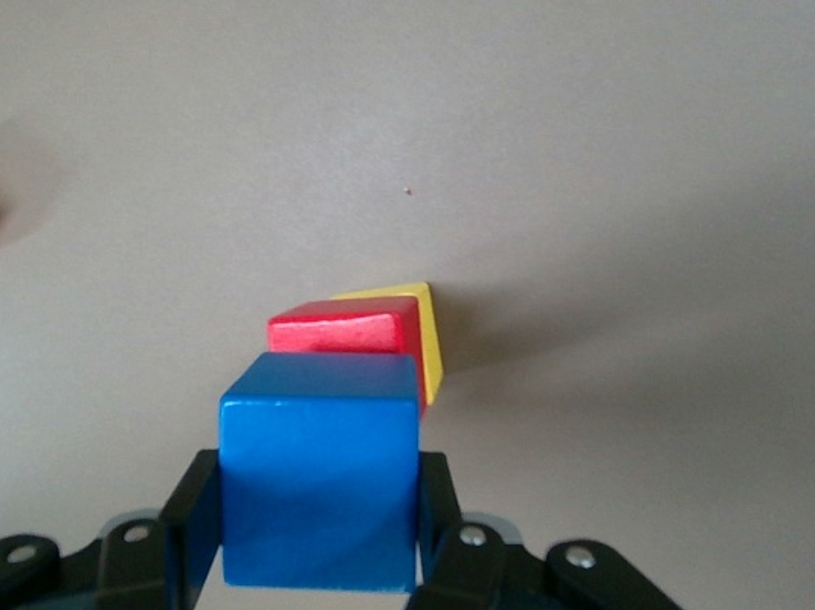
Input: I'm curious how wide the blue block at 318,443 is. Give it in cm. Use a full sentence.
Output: The real width of the blue block at 318,443 is roughly 4.8 centimetres.
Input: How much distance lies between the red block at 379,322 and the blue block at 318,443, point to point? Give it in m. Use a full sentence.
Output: Measured point to point, the red block at 379,322 and the blue block at 318,443 are 0.055 metres apart.
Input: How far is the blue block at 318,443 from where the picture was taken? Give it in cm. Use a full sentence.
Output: In camera coordinates, the blue block at 318,443 has a depth of 14.2 centimetres.
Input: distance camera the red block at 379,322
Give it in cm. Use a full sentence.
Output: The red block at 379,322 appears at a camera distance of 18.8 centimetres.
